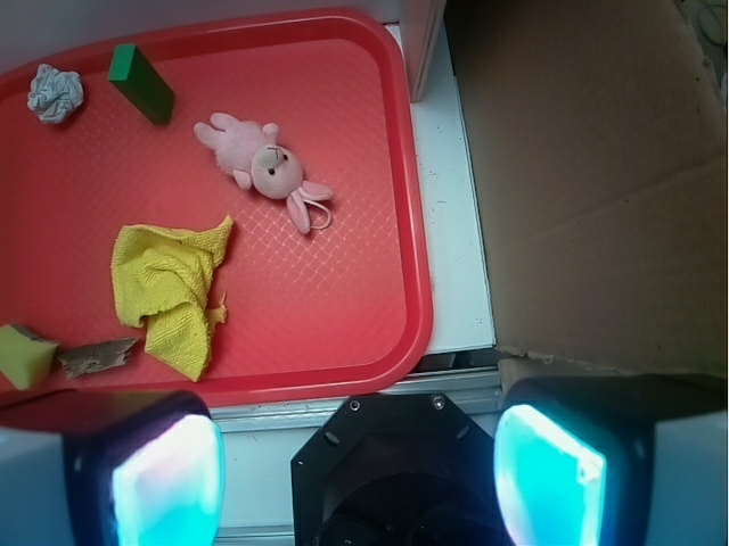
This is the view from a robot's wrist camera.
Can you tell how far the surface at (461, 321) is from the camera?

29.5 cm.

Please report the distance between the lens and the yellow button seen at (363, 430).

Yellow button not visible.

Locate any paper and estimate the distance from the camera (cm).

(55, 93), 29.6 cm

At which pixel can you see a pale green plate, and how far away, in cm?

Not found.

